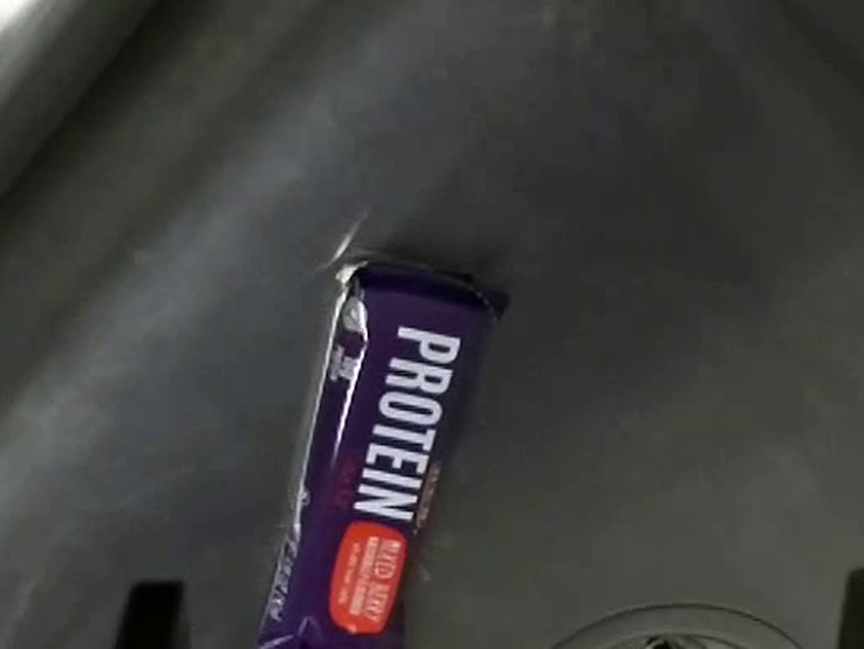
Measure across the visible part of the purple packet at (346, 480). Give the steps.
True size ≈ 3.9 cm
Edge pixels: (300, 470), (432, 500)
Apparent size = sqrt((432 - 300)^2 + (500 - 470)^2) = 135 px
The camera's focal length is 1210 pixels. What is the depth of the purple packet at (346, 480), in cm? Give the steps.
Depth = focal length * true size / apparent size = 1210 * 3.9 / 135 = 35.0 cm
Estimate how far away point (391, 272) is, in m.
0.33
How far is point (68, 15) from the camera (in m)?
0.20
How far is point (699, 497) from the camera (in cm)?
36.8
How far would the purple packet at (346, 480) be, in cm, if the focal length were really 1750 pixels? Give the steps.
Depth = focal length * true size / apparent size = 1750 * 3.9 / 135 = 50.6 cm
